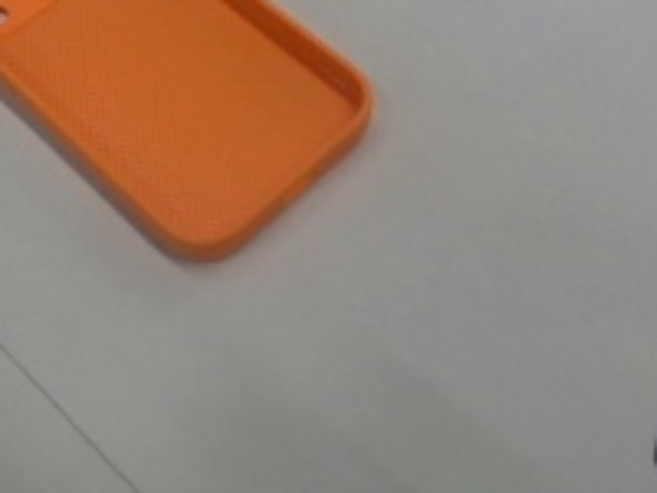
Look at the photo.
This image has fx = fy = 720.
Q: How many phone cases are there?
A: There is one phone case.
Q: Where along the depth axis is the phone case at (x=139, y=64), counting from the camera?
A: 0.22 metres
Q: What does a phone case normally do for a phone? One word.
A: Protect
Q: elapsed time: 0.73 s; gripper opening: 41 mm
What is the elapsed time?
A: 0.73 s
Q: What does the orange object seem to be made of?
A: Rubbery plastic or silicone
